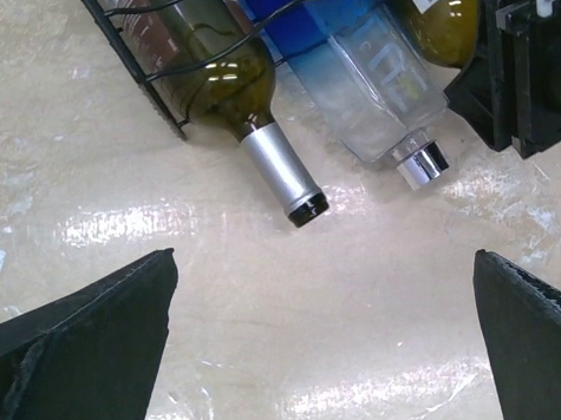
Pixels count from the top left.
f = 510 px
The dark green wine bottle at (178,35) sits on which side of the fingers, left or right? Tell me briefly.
Going by the photo, left.
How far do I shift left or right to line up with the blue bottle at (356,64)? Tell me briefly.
1.2 cm right, approximately.
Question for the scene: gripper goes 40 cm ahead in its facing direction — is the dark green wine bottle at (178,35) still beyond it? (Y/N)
N
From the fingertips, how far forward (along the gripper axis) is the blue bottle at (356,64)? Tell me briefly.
20.1 cm forward.
